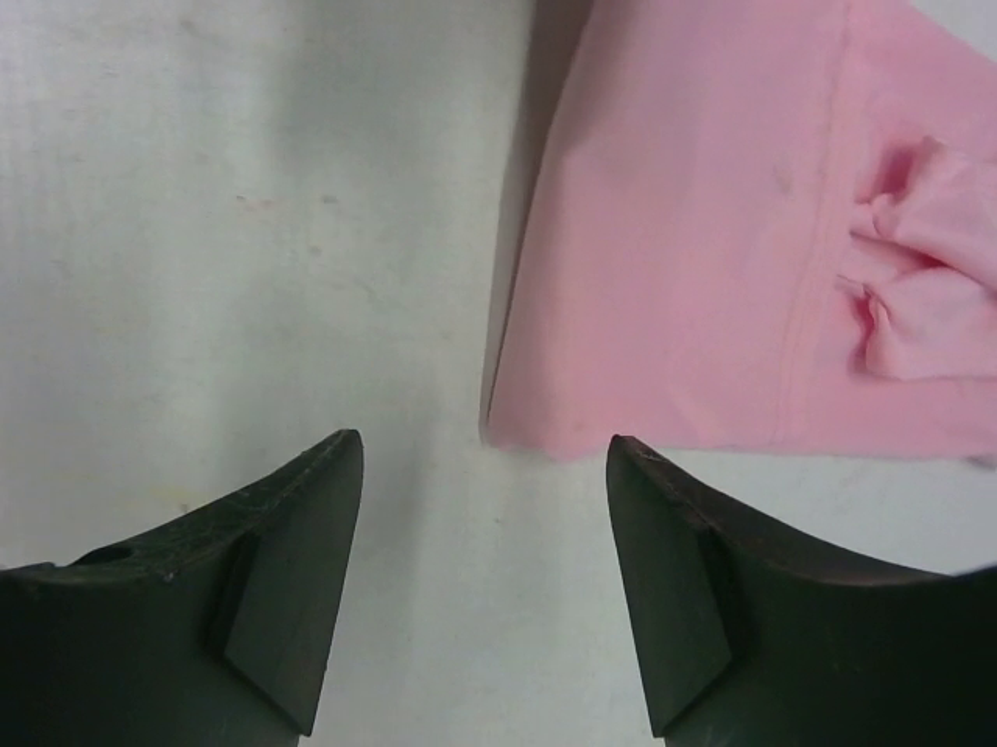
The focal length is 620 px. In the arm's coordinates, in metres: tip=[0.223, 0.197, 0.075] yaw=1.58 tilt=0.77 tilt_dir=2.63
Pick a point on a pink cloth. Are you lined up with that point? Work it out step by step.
Pink cloth: pixel (759, 260)
Where the gripper would land if lowered vertically: (390, 381)
Gap right in the picture: about 0.171 m
Gap up in the picture: about 0.041 m
Picture right, in the arm's axes = (cos(yaw), sin(yaw)) = (cos(1.58), sin(1.58)) = (-0.009, 1.000)
Picture up, in the arm's axes = (-sin(yaw), cos(yaw)) = (-1.000, -0.009)
Move = gap right * picture right + gap up * picture up = 0.171 * (-0.009, 1.000) + 0.041 * (-1.000, -0.009) = (-0.043, 0.171) m
New position = tip + move = (0.223, 0.197) + (-0.043, 0.171) = (0.180, 0.368) m
Distance to move = sqrt((-0.043)^2 + 0.171^2) = 0.176 m
Lined up (within 0.02 m)? 0.176 >= 0.02, so no
